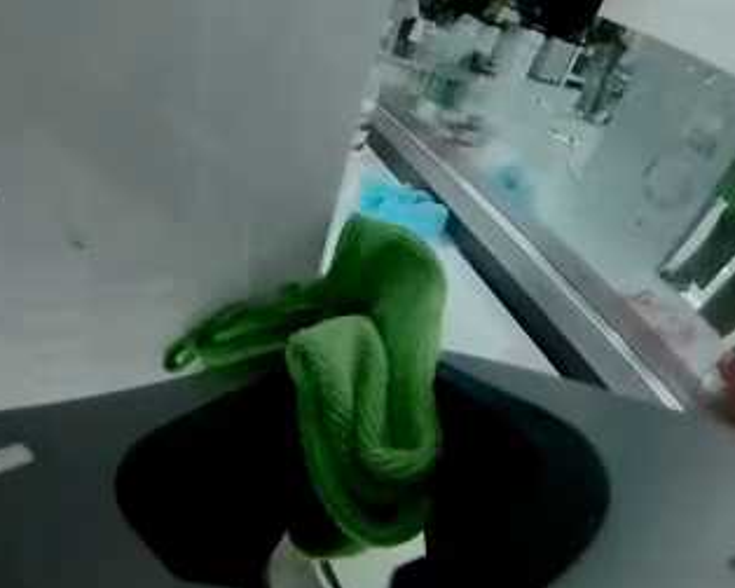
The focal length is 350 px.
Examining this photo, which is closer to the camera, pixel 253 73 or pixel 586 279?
pixel 253 73

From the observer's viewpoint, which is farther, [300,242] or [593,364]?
[593,364]

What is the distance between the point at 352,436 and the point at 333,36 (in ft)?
0.296

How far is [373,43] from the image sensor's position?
0.195 feet

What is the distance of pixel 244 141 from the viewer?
66mm

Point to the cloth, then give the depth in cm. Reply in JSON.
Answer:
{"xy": [368, 392], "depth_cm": 9.0}

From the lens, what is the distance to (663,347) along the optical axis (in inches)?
16.80

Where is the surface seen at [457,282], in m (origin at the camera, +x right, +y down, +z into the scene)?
(0.126, -0.013, 0.497)

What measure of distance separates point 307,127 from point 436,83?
79.3cm

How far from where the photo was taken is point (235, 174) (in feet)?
0.232

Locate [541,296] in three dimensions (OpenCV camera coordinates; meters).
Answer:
(0.232, 0.012, 0.458)

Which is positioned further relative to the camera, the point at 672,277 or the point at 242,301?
the point at 672,277

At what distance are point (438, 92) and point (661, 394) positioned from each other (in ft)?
2.332

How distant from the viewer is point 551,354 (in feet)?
1.435

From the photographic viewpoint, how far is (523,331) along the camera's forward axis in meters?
0.463

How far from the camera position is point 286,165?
2.93 inches

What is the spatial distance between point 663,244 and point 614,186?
10.6 cm

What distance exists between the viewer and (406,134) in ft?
2.247
